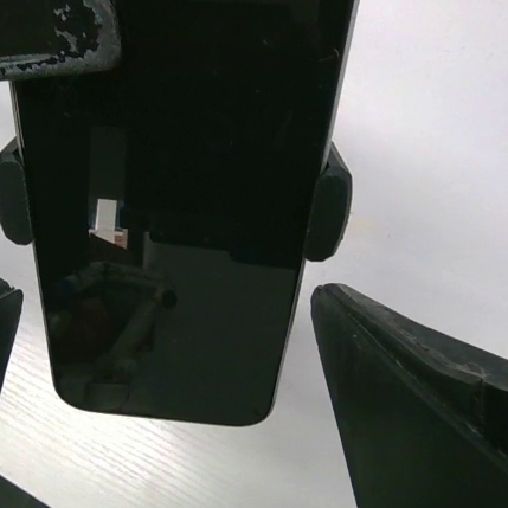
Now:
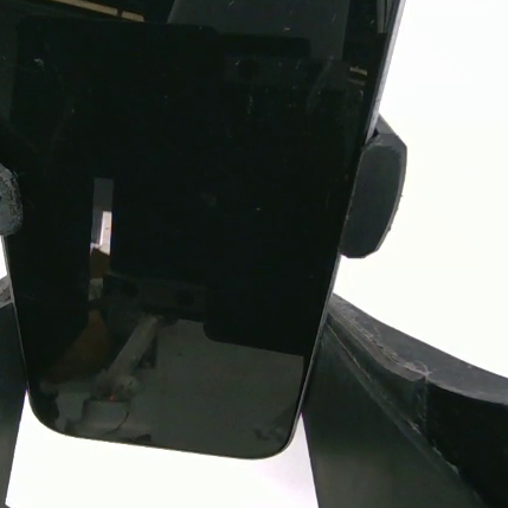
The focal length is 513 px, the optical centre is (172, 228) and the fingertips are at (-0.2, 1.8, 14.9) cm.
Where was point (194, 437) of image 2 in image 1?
[190, 410]
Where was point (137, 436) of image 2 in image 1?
[139, 413]
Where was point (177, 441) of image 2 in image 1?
[174, 414]
